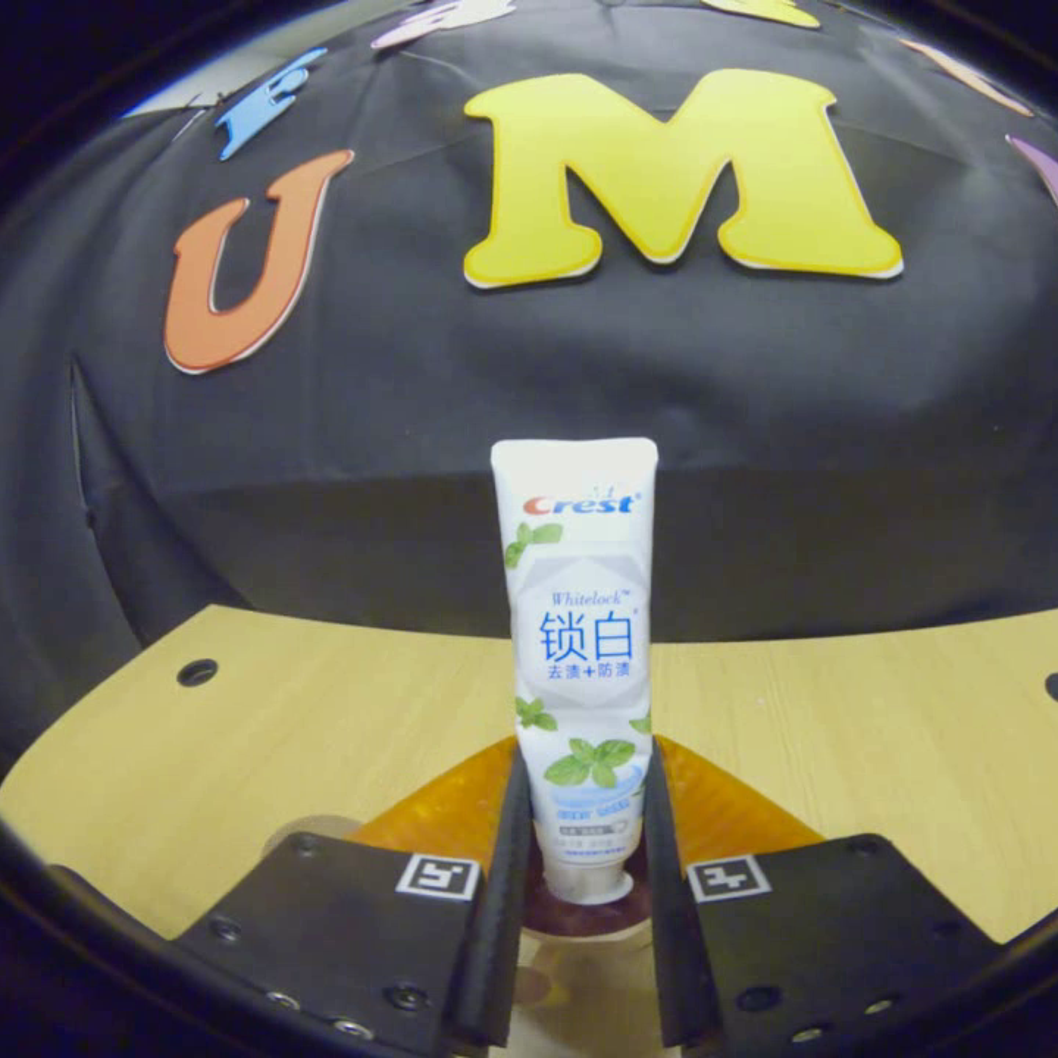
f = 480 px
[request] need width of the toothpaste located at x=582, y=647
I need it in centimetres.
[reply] Around 3.3 cm.
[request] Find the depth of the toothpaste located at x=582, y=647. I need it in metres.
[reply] Around 0.114 m.
